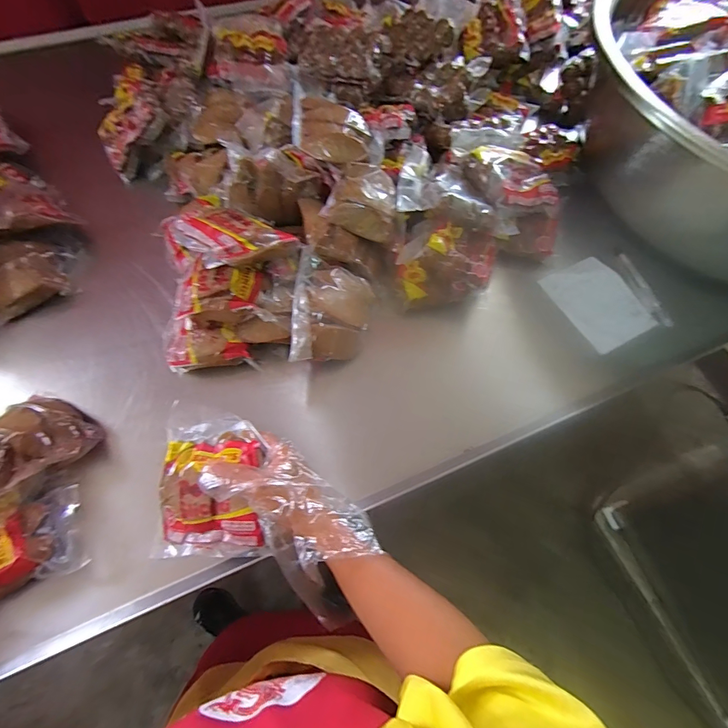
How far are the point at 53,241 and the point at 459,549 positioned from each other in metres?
1.201

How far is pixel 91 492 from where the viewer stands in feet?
1.344

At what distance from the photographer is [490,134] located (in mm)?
538

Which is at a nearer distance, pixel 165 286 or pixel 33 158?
pixel 165 286

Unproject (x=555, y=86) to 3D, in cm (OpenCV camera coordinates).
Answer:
(35.8, -52.0, 68.4)

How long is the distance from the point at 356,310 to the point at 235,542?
0.290m

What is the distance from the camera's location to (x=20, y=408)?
1.337ft

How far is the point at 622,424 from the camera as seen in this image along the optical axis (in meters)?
1.308

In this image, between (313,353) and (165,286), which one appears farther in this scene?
(165,286)

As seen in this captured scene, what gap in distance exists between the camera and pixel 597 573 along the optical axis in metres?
1.121

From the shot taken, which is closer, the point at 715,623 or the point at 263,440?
the point at 263,440

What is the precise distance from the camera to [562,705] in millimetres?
243

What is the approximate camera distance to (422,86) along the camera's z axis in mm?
573

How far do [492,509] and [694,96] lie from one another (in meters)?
1.070

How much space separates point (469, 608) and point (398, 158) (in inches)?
46.54

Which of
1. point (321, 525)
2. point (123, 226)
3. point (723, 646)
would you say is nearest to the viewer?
point (321, 525)

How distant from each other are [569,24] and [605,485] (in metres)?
1.345

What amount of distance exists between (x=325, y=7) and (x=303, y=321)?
729mm

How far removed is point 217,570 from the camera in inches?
15.03

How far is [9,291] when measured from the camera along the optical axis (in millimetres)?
476

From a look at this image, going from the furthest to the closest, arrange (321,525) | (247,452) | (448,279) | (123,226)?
(123,226) → (448,279) → (247,452) → (321,525)

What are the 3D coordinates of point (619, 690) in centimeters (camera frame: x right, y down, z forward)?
(70.7, 90.2, 101.1)

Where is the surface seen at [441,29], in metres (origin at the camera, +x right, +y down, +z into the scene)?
(0.123, -0.531, 0.579)
